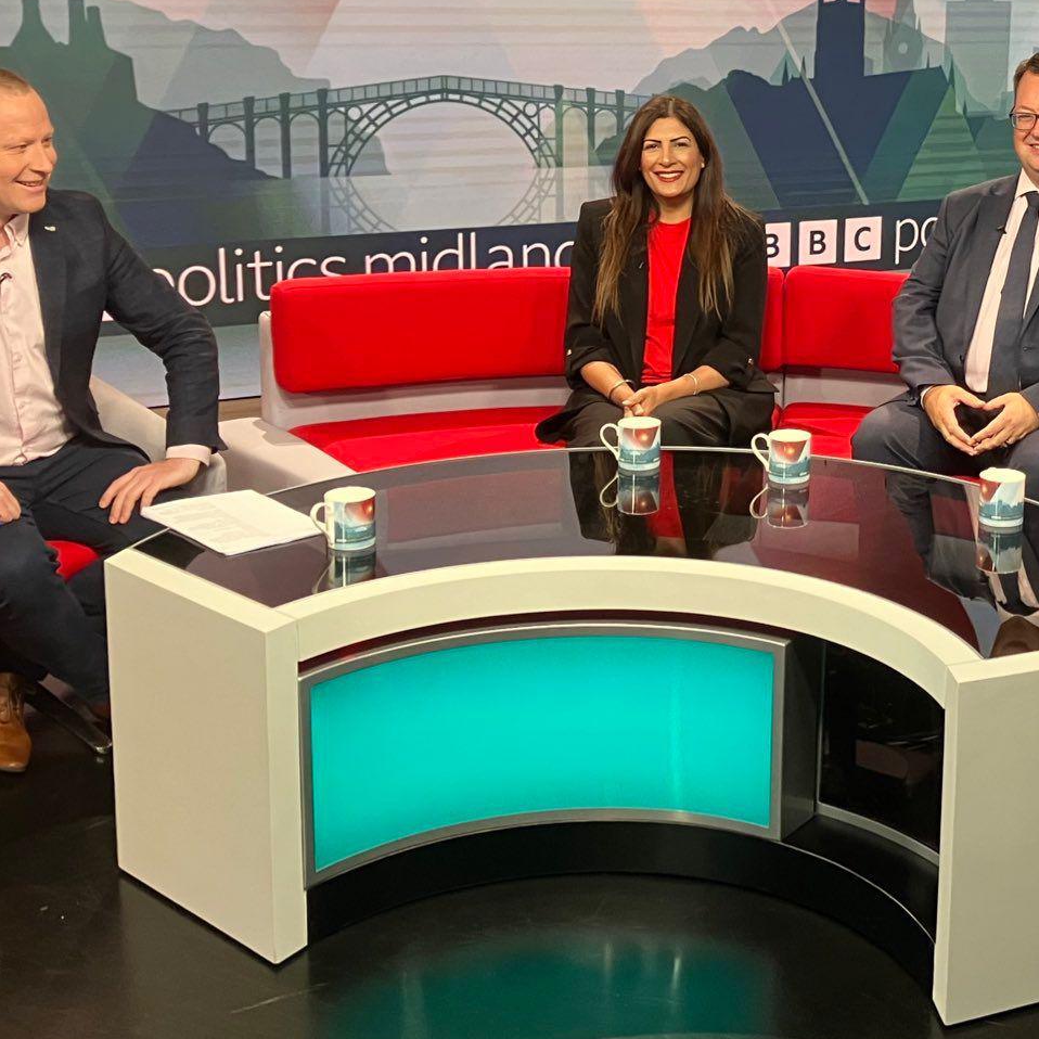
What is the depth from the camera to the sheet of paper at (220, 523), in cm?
369.1
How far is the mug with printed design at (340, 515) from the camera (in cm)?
351.4
